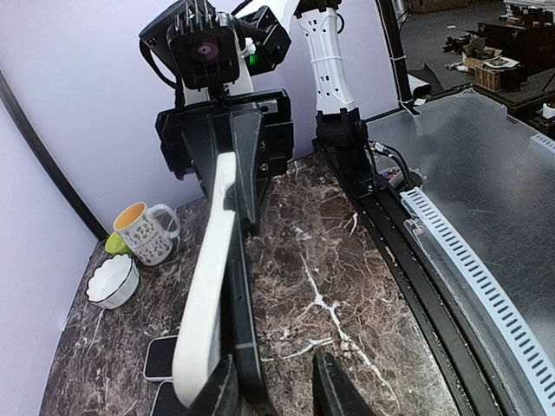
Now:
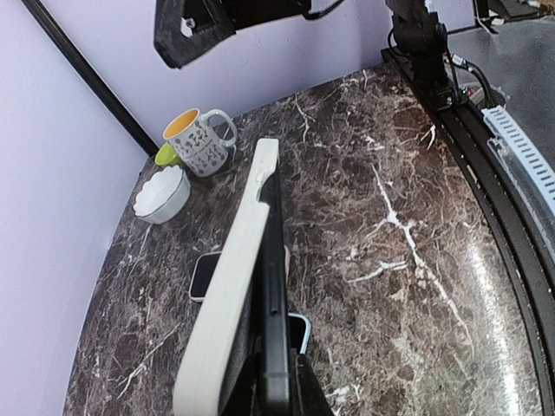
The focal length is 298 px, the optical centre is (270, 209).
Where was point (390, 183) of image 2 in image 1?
[316, 269]
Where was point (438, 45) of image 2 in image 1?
[357, 140]
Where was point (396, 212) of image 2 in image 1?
[322, 295]
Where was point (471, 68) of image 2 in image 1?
[391, 154]
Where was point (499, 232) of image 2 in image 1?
[415, 302]
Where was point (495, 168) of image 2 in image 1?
[411, 246]
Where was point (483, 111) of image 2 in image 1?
[401, 194]
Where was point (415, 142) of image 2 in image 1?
[339, 230]
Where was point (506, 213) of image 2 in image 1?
[421, 285]
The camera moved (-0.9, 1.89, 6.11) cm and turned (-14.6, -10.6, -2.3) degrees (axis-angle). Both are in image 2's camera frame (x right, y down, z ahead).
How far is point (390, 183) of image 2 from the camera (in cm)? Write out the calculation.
In image 1: (316, 269)
Lens distortion: too large to triangulate
Estimated depth ≈ 38.3 cm
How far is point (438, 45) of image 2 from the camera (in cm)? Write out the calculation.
In image 1: (357, 140)
Lens distortion: too large to triangulate
Estimated depth ≈ 36.9 cm
